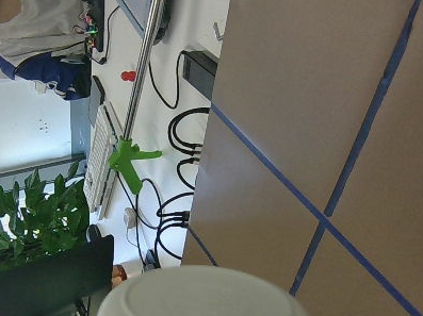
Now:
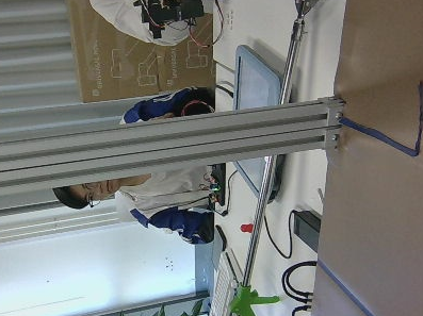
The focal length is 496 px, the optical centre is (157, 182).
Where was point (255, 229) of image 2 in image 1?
[137, 76]
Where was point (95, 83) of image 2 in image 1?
out of view
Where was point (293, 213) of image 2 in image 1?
[183, 54]
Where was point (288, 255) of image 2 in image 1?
[173, 105]
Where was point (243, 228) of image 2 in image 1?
[124, 76]
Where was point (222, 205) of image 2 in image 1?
[100, 52]
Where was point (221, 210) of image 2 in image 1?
[98, 57]
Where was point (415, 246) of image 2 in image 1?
[335, 78]
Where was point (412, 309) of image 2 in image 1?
[321, 153]
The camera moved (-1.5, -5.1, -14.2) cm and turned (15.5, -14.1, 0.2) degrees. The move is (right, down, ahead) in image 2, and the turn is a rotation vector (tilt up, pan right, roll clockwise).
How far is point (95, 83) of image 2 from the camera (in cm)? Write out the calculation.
Same point in image 1: out of view, so can't triangulate
Estimated depth ≈ 303.3 cm
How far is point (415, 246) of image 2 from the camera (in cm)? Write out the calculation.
Same point in image 1: (335, 78)
Lens distortion: small
Corrected for the turn = (335, 78) rotated by (-15.5, 14.1, -0.2) degrees = (484, 209)
Parallax in x = 484 - 415 = 69 px
Pixels from centre = 484 - 157 = 327 px
Depth = (focal length * move right - pixels from centre * move ahead) / parallax = (496 * (-1.5) - 327 * (-14.2)) / 69 = (-744 - (-4643.4)) / 69 = 3899.4 / 69 = 56.5 cm
